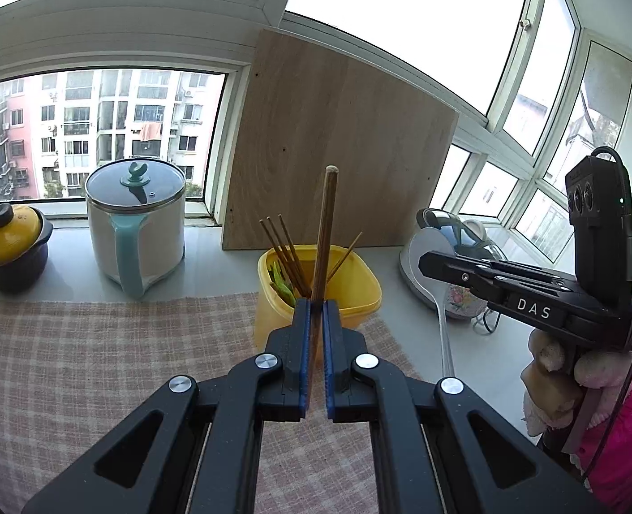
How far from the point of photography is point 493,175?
1.122 meters

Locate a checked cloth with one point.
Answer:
[89,357]

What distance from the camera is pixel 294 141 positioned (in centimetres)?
46.4

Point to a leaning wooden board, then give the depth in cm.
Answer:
[336,155], 51.8 cm

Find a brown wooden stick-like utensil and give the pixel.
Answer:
(326, 232)

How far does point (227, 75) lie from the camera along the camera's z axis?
41.3 centimetres

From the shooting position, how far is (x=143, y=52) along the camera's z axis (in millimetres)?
282

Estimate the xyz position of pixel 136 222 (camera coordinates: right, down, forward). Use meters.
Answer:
(-0.224, -0.039, 0.291)

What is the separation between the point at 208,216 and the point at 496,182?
1357 millimetres

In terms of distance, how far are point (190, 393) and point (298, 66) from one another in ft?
1.580

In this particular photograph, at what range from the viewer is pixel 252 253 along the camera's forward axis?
0.542 metres

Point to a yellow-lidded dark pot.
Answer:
[9,245]

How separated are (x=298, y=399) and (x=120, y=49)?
50.0 cm

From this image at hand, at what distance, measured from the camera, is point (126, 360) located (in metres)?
0.279

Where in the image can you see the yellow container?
(358, 299)

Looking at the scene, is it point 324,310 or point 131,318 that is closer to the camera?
point 324,310

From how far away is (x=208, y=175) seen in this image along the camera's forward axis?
537mm

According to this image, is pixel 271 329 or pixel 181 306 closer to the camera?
pixel 271 329

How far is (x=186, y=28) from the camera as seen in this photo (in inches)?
11.11

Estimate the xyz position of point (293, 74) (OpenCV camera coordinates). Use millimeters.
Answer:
(-38, -306, 391)

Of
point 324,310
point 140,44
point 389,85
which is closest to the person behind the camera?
point 324,310

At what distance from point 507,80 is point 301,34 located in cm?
83.2
